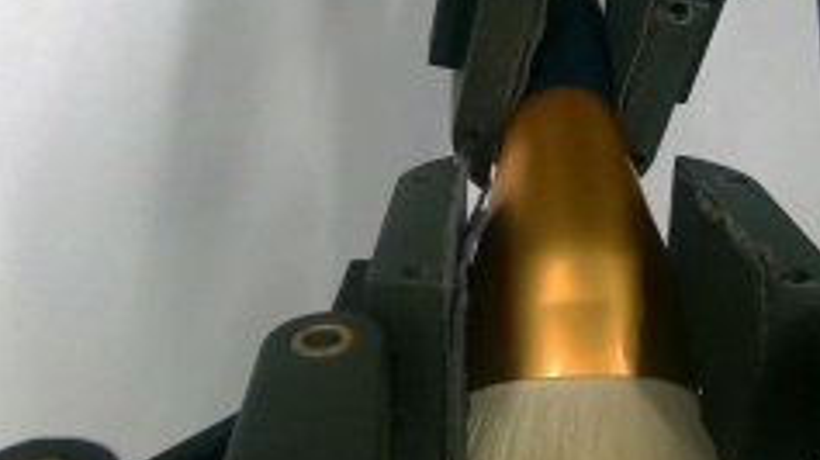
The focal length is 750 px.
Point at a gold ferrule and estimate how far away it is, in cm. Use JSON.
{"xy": [572, 299], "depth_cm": 8.1}
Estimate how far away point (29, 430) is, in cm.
17.3
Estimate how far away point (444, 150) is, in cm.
19.7
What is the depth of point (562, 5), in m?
0.117
